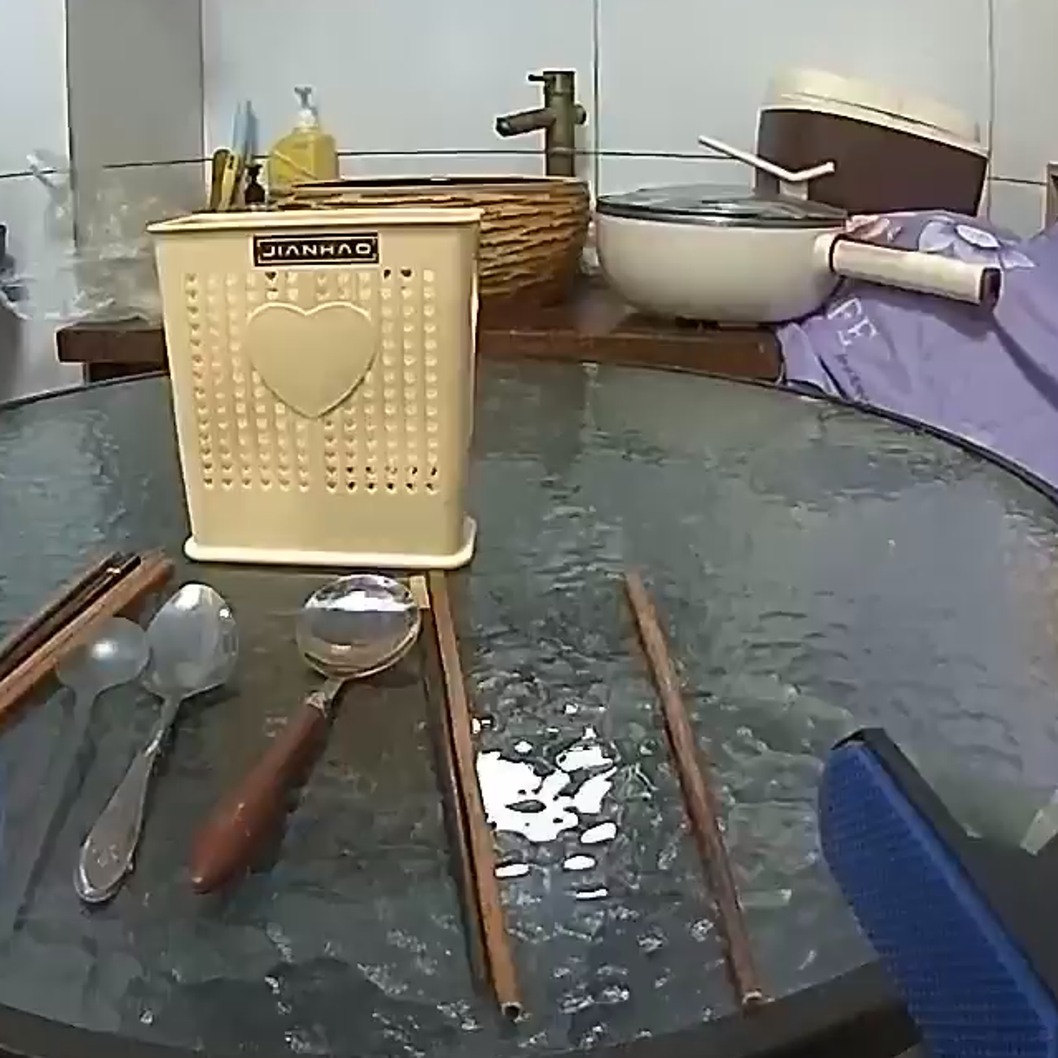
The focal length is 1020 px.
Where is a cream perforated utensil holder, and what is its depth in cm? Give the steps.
Location: (318, 401)
Edges: (316, 212), (316, 565)
Apparent size = 565 - 212 = 353 px
Physical size ~ 16.0 cm
Depth = focal length * physical size / apparent size = 1020 * 16.0 / 353 = 46.2 cm
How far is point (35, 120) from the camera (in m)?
1.137
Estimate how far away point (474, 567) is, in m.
0.466
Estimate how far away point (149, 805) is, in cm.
29.1
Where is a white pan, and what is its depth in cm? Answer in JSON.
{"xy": [712, 269], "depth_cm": 98.7}
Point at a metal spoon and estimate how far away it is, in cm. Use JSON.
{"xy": [186, 649], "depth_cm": 35.8}
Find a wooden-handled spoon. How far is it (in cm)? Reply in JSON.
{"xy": [356, 625], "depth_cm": 37.1}
